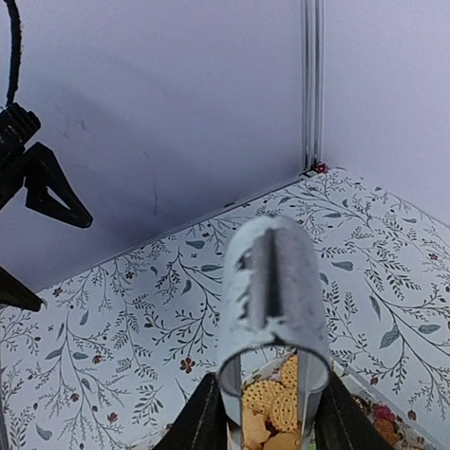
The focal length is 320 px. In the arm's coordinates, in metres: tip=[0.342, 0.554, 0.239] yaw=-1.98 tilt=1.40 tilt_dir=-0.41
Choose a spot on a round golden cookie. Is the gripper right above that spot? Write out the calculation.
Round golden cookie: at (259, 395)
Going straight down, the gripper lands at: (270, 385)
Gap right in the picture ≈ -0.019 m
Gap up in the picture ≈ 0.090 m (measured in the arm's xy plane; from this camera angle, the point appears below the landing spot)
Picture right, in the arm's axes = (cos(yaw), sin(yaw)) = (cos(-1.98), sin(-1.98)) = (-0.398, -0.917)
Picture up, in the arm's axes = (-sin(yaw), cos(yaw)) = (0.917, -0.398)
Move = gap right * picture right + gap up * picture up = -0.019 * (-0.398, -0.917) + 0.090 * (0.917, -0.398) = (0.090, -0.018) m
Target = tip + move = (0.342, 0.554) + (0.090, -0.018) = (0.432, 0.536) m
Distance to move = sqrt(0.090^2 + (-0.018)^2) = 0.092 m
Lined up (within 0.02 m)? 0.092 >= 0.02, so no
